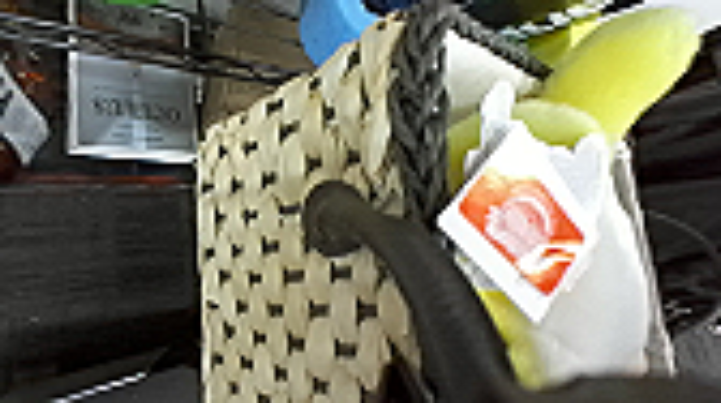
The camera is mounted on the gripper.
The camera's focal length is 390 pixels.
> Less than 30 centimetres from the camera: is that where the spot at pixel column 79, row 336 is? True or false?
false
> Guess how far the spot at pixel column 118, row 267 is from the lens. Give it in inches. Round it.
Somewhere near 30 inches.
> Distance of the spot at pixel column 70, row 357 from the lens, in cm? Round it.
Around 68 centimetres.
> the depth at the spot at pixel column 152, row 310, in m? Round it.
The spot at pixel column 152, row 310 sits about 0.77 metres away.
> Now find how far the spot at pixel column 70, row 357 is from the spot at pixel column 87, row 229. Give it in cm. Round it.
23 centimetres
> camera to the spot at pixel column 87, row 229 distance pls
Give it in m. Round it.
Approximately 0.74 metres.
